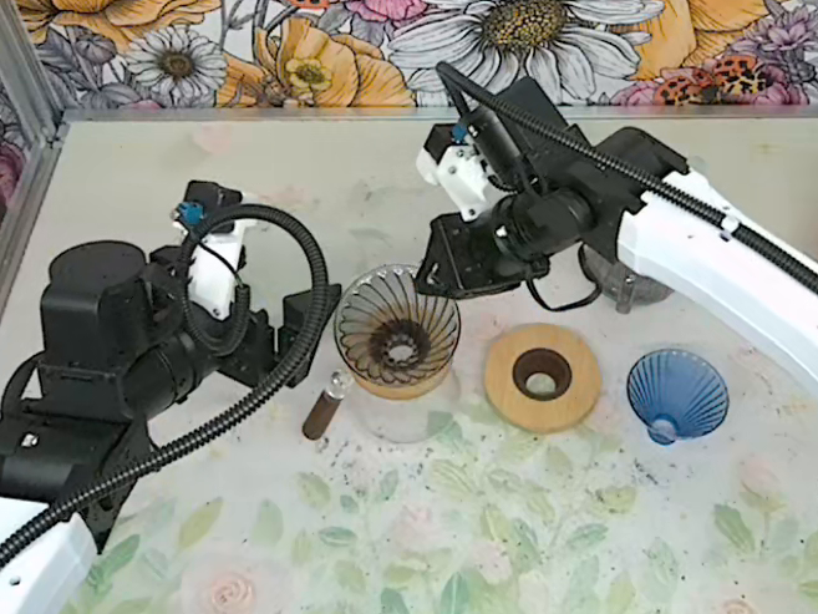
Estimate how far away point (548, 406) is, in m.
0.957
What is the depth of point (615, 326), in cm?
101.5
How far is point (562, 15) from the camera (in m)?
1.163
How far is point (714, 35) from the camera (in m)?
1.194
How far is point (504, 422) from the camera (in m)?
0.951
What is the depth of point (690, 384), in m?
0.935
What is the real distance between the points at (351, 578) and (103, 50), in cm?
72.4
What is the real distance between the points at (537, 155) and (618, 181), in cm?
8.0
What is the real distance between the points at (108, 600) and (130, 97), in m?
0.658
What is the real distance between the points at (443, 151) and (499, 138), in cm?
9.9
